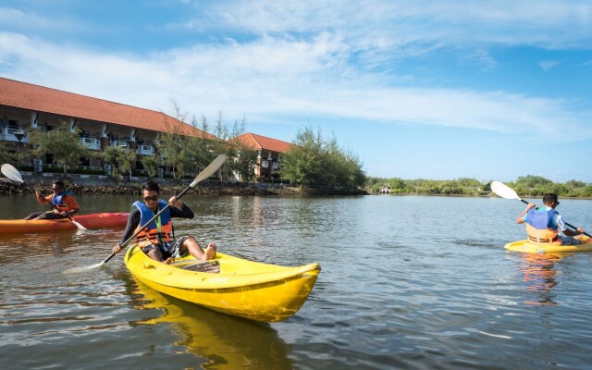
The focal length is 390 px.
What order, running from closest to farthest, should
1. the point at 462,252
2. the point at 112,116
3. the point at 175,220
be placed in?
the point at 462,252 < the point at 175,220 < the point at 112,116

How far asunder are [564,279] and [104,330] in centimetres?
753

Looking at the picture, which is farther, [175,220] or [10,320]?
[175,220]

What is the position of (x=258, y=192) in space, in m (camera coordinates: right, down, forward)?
(-4.35, 0.91, 45.62)

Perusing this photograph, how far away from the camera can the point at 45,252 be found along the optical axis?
8398 millimetres

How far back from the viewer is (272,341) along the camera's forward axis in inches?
159

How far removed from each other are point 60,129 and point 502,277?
32.7 metres

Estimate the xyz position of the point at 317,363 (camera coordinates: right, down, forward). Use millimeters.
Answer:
(199, 1640, 3600)

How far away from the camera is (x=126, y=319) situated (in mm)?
4605

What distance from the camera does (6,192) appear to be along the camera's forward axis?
25.2m

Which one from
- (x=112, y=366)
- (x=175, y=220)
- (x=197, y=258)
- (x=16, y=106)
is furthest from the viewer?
(x=16, y=106)

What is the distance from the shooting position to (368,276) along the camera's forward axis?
7.10 metres

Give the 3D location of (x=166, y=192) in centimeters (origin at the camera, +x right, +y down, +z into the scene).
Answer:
(-1136, 69, 3459)

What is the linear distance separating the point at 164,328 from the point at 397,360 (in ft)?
8.23

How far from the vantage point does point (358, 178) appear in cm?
7212

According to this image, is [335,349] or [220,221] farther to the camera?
[220,221]

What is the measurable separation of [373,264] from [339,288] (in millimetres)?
2213

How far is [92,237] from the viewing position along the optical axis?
35.1ft

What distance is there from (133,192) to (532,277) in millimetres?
30545

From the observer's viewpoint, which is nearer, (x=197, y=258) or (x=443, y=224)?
(x=197, y=258)

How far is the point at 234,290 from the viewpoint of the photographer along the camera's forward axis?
13.4 ft

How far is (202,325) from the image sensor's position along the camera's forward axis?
445 cm

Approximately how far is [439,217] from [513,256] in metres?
12.8
